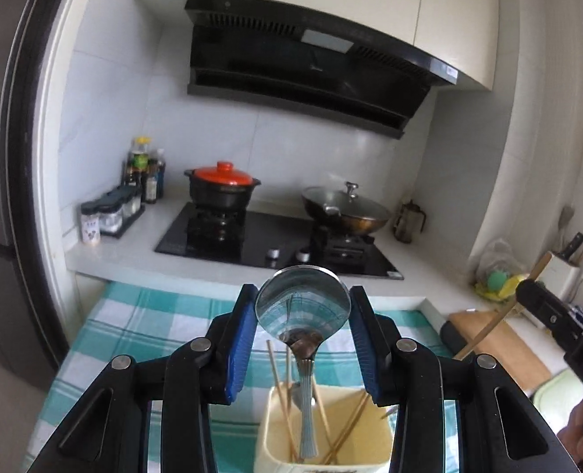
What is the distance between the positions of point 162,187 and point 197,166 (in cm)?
17.2

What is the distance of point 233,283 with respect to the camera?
0.642 m

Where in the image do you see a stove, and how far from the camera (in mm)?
(277,239), 913 mm

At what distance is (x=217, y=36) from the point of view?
27.45 inches

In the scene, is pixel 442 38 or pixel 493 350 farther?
pixel 442 38

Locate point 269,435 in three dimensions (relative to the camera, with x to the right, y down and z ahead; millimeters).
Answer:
(-29, 249, 275)

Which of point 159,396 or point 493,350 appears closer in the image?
point 159,396

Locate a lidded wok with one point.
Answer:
(346, 206)

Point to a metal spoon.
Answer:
(304, 299)

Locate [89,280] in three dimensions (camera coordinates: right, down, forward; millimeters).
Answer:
(-545, 126, 590)

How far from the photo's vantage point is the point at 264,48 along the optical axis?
0.754m

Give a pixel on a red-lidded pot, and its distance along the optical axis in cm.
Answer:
(222, 186), 77.4 cm

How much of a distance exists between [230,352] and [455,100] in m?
1.278

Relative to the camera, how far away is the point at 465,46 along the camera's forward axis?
63.2 centimetres

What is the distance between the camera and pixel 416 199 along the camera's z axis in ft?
3.924

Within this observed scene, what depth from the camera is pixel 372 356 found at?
7.7 centimetres

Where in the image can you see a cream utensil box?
(277, 456)

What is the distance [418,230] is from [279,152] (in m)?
0.697

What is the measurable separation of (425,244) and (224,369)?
118.5 cm

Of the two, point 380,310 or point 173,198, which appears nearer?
point 380,310

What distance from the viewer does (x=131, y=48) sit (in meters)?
0.626

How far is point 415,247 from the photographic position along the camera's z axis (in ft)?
3.727
